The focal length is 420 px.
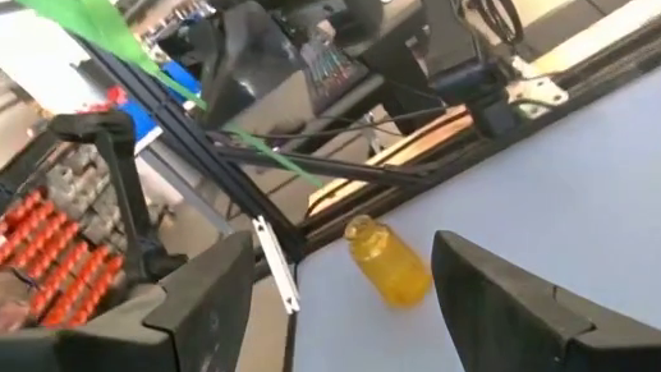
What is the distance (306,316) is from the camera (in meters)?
0.582

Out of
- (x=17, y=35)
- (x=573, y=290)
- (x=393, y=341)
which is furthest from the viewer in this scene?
(x=17, y=35)

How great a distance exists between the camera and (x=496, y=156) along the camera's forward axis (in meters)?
0.586

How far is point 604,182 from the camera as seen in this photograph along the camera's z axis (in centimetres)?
45.3

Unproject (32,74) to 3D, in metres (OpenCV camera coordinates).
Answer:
(-2.735, -1.022, 3.571)

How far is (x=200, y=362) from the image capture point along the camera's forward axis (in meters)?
0.067

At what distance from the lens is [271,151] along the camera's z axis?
0.592 m

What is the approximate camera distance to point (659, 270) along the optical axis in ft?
1.176

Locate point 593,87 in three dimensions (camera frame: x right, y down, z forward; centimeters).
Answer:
(33.5, -12.6, 53.9)

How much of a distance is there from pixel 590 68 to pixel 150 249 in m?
0.729

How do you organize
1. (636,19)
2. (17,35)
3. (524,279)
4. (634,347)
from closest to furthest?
(634,347) → (524,279) → (636,19) → (17,35)

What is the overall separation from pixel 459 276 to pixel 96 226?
13.599 feet

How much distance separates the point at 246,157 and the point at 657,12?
607mm

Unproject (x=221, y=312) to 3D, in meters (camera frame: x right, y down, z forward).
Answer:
(-0.020, 0.024, 0.076)

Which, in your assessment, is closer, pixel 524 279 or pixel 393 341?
pixel 524 279

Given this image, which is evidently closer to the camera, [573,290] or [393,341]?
[573,290]

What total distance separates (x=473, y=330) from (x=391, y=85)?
2.894 feet

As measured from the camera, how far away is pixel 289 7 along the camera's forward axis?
0.849 ft

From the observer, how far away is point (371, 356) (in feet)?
1.528

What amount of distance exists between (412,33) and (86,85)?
12.695 feet

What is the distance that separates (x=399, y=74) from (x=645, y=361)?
3.005 feet

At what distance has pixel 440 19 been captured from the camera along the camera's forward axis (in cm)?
52.7

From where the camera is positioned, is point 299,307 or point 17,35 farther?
point 17,35
